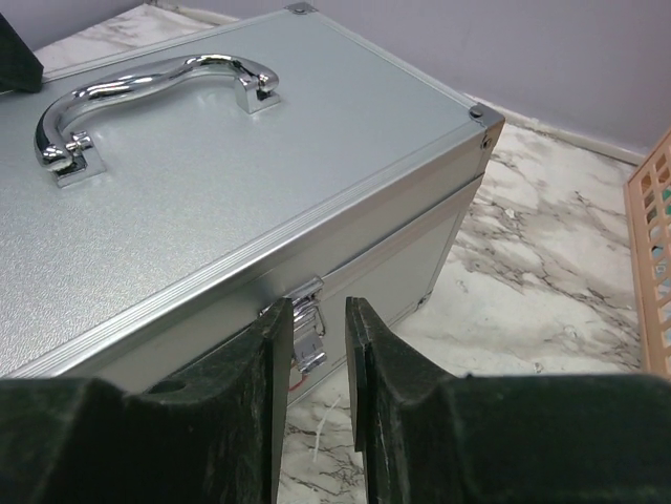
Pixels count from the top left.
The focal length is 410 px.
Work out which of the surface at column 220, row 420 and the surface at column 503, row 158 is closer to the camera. surface at column 220, row 420
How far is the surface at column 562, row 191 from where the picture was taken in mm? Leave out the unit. 404
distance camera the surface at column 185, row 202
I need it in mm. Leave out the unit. 146
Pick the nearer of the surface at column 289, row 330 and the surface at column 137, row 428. surface at column 137, row 428
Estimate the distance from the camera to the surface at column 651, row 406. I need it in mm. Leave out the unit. 33
